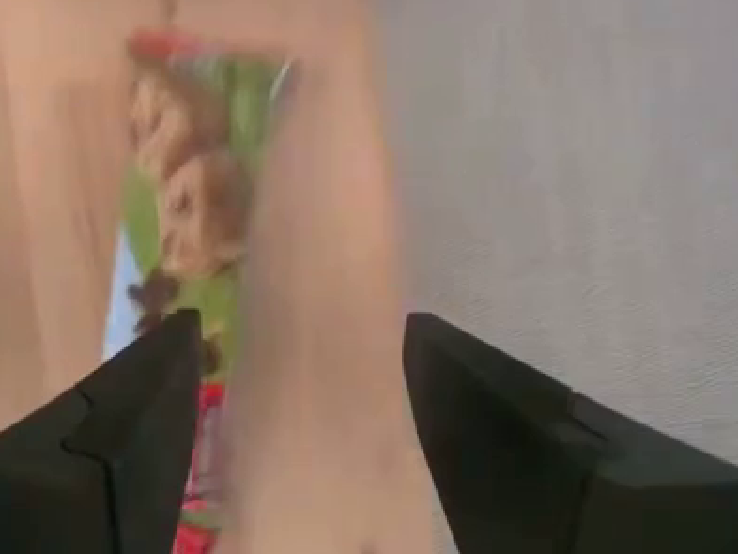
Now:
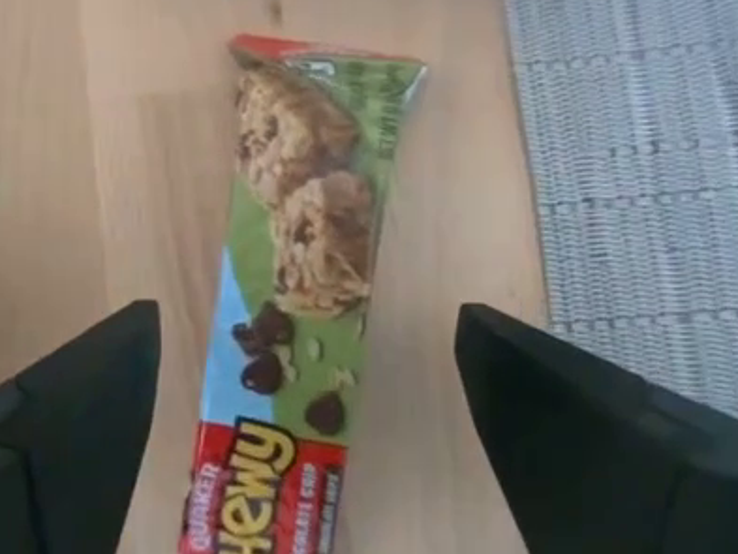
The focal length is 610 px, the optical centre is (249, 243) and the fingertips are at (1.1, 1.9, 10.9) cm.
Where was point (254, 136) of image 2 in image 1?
[143, 125]
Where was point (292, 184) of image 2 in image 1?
[174, 167]
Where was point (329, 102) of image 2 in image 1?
[207, 95]
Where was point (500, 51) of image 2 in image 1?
[361, 46]
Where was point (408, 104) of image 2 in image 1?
[274, 96]
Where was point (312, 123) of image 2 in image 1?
[192, 114]
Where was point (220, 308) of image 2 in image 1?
[118, 272]
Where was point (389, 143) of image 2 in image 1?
[257, 130]
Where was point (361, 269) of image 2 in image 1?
[235, 236]
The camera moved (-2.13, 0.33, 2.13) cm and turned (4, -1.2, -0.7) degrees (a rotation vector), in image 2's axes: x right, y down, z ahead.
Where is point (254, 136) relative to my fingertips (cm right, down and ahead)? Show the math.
Same point in image 1: (143, 125)
Lens distortion: small
With the camera's turn undone = (143, 125) rotated by (-4, 1.2, 0.7) degrees = (158, 168)
Shift in x = 158 − 254 = -96 px
Pixels from centre = 158 − 249 = -91 px
Depth = (focal length × move right − pixels from centre × move ahead) ÷ shift = (610 × (-2.13) − (-91) × 2.13) ÷ (-96) = (-1299.3 − (-193.83)) ÷ (-96) = -1105.47 ÷ (-96) = 11.5 cm
Right of the camera = (x − centre x) × depth ÷ focal length = (254 − 249) × 11.5 ÷ 610 = 0.1 cm
Down from the camera = (y − centre y) × depth ÷ focal length = (136 − 243) × 11.5 ÷ 610 = -2.0 cm
From the fingertips = (right, down, depth) − fingertips = (0.1, -2.0, 11.5) − (1.1, 1.9, 10.9) = (-1.0, -3.9, 0.6) cm
Between the fingers? no
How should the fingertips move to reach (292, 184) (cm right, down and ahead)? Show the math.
Same point in image 1: (174, 167)
Lens distortion: small
With the camera's turn undone = (174, 167) rotated by (-4, 1.2, 0.7) degrees = (188, 209)
Shift in x = 188 − 292 = -104 px
Pixels from centre = 188 − 249 = -61 px
Depth = (focal length × move right − pixels from centre × move ahead) ÷ shift = (610 × (-2.13) − (-61) × 2.13) ÷ (-104) = (-1299.3 − (-129.93)) ÷ (-104) = -1169.37 ÷ (-104) = 11.2 cm
Right of the camera = (x − centre x) × depth ÷ focal length = (292 − 249) × 11.2 ÷ 610 = 0.8 cm
Down from the camera = (y − centre y) × depth ÷ focal length = (184 − 243) × 11.2 ÷ 610 = -1.1 cm
From the fingertips = (right, down, depth) − fingertips = (0.8, -1.1, 11.2) − (1.1, 1.9, 10.9) = (-0.3, -3.0, 0.3) cm
Between the fingers? no
